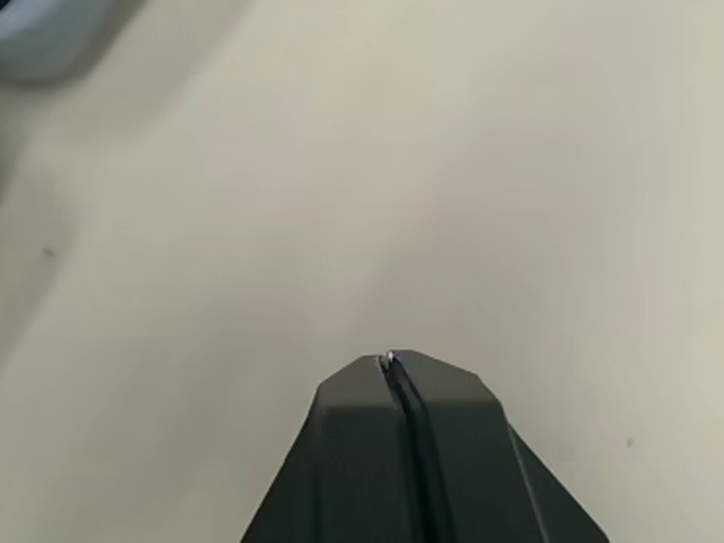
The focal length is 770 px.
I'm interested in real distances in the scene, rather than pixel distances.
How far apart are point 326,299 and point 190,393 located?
26 mm

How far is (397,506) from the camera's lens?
2.51 inches

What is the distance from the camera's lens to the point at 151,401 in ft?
0.39

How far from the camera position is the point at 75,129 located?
13.3cm

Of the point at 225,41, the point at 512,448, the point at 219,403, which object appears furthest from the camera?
the point at 225,41

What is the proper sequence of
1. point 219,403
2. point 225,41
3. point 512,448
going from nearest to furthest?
1. point 512,448
2. point 219,403
3. point 225,41

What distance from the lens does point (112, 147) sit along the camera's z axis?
13.2 centimetres

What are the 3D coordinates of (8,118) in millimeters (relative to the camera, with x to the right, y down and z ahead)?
(-63, -27, 135)

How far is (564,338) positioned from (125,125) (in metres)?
0.08

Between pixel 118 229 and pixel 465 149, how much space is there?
2.33 inches

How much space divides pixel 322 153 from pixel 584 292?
0.156 ft

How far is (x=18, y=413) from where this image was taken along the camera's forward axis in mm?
118

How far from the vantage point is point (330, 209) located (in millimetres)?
127

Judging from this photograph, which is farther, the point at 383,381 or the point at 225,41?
the point at 225,41

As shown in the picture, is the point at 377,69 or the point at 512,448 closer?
the point at 512,448

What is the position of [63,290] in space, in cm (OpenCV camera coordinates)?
(-4.9, 0.3, 12.4)

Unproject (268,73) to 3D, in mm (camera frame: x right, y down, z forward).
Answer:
(-16, -34, 135)

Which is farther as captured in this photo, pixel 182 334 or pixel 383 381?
pixel 182 334

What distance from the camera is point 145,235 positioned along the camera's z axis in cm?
12.7

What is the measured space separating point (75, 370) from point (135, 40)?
2.37 inches

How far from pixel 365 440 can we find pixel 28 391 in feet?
0.24

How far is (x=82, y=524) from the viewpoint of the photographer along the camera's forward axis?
0.11m

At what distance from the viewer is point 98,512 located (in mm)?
112
